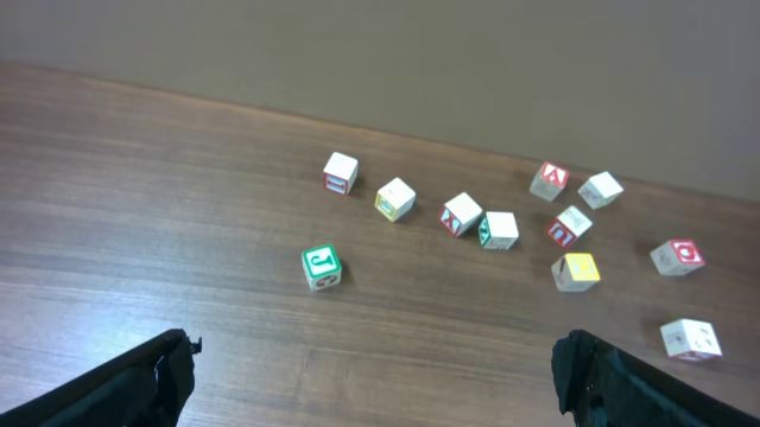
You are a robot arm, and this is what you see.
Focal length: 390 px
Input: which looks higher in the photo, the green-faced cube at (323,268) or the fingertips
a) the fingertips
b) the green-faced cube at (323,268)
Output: b
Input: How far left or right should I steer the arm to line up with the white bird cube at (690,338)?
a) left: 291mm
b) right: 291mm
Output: b
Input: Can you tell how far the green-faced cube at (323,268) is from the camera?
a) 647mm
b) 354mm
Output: b
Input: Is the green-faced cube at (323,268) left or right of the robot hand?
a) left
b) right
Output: a
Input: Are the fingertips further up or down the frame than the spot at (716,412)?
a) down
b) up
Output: b
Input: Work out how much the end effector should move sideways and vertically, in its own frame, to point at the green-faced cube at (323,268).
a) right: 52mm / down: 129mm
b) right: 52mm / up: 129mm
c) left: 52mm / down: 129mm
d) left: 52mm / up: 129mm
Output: c
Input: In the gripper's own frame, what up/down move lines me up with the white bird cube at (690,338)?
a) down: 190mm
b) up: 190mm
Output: a
